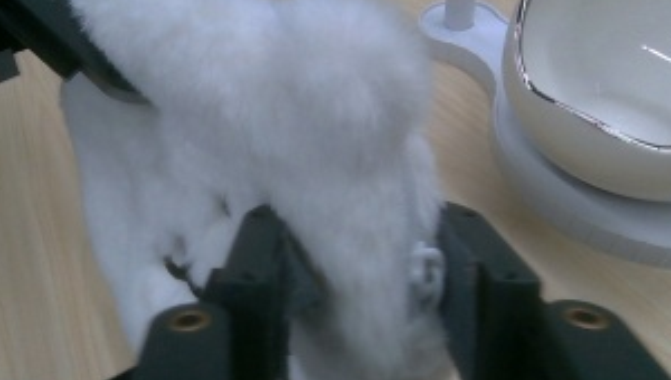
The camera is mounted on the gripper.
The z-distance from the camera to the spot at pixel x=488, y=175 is 10in.
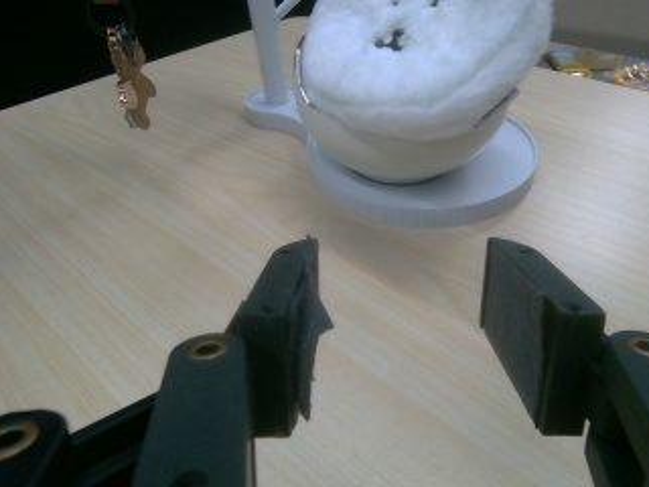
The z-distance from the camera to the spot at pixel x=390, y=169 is 10in.
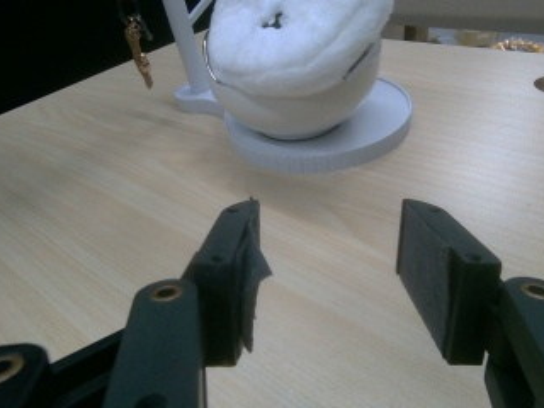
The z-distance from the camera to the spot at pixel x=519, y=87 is 13in.
